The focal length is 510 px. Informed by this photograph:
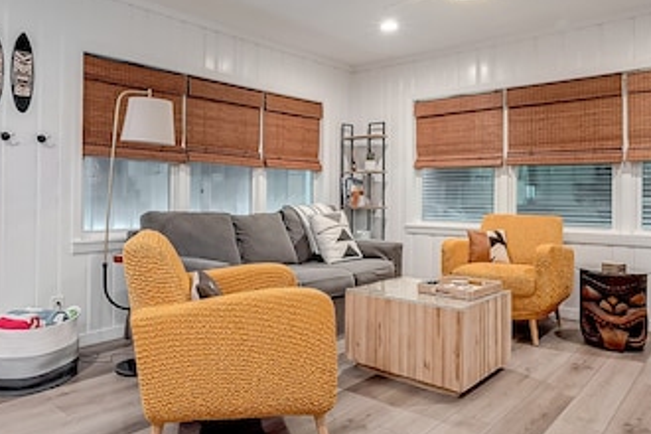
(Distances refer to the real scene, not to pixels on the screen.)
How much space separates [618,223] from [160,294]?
3.93 m

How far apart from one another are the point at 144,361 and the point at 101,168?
2191 mm

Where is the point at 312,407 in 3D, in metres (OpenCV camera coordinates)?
(-0.06, 0.70, 1.97)

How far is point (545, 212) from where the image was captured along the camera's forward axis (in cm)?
485

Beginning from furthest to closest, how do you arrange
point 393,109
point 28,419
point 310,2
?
point 393,109
point 310,2
point 28,419

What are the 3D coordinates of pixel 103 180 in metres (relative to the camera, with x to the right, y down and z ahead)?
(-1.63, -0.27, 3.56)

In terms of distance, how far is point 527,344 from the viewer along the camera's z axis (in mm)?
3913

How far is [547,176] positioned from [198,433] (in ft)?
12.5

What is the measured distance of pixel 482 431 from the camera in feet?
8.09

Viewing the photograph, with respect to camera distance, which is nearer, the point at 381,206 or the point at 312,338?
the point at 312,338

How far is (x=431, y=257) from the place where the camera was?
5286 mm

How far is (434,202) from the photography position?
17.8 ft

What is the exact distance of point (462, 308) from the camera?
2771mm

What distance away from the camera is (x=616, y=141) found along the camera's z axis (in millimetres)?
4412

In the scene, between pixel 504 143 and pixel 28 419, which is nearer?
pixel 28 419

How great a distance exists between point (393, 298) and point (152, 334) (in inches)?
60.6

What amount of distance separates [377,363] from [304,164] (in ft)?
8.63

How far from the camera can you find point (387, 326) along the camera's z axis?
300cm

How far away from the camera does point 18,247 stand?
2994 millimetres

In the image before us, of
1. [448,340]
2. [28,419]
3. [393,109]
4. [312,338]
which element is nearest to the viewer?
[312,338]

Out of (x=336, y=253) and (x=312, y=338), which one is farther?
(x=336, y=253)

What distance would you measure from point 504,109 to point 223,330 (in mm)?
3899

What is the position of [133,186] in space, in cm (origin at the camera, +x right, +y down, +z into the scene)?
(-149, -24, 377)
